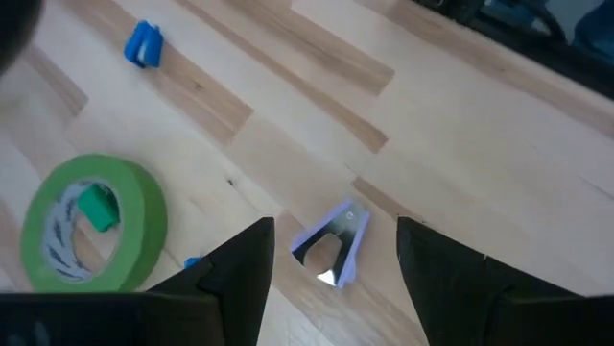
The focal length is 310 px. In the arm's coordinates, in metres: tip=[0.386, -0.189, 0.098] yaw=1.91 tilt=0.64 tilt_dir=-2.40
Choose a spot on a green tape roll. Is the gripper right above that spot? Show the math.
Green tape roll: pixel (59, 274)
Going straight down, the gripper lands at: (369, 239)
Gap right in the picture: about -0.238 m
Gap up in the picture: about -0.025 m
Picture right, in the arm's axes = (cos(yaw), sin(yaw)) = (cos(1.91), sin(1.91)) = (-0.333, 0.943)
Picture up, in the arm's axes = (-sin(yaw), cos(yaw)) = (-0.943, -0.333)
Move = gap right * picture right + gap up * picture up = -0.238 * (-0.333, 0.943) + (-0.025) * (-0.943, -0.333) = (0.103, -0.216) m
Target = tip + move = (0.386, -0.189) + (0.103, -0.216) = (0.489, -0.405) m
Distance to move = sqrt(0.103^2 + (-0.216)^2) = 0.239 m
Lined up (within 0.02 m)? 0.239 >= 0.02, so no
